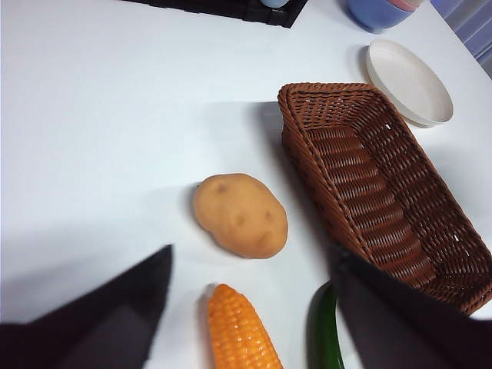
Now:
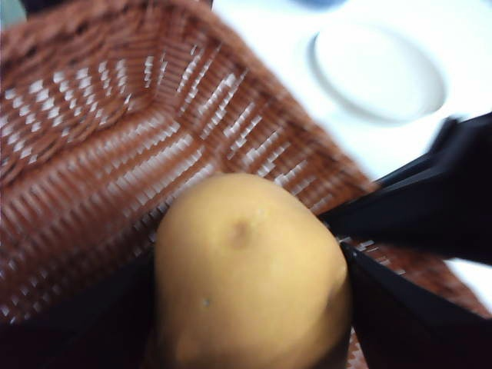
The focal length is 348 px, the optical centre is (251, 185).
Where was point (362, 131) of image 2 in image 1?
hidden
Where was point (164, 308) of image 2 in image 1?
on the gripper
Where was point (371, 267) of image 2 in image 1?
on the gripper
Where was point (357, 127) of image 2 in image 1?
hidden
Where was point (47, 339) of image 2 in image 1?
on the gripper
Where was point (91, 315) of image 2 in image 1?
on the gripper
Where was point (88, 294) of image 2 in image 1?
on the gripper
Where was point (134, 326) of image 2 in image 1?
on the gripper
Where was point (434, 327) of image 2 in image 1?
on the gripper
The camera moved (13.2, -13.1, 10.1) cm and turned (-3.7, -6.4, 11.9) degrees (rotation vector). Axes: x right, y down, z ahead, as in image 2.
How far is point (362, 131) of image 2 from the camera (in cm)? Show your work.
Match in image 1: hidden, so can't triangulate
Estimated depth ≈ 45.4 cm
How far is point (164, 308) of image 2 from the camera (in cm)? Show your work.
Match in image 1: it moves with the camera, so can't triangulate
Estimated depth ≈ 9.3 cm
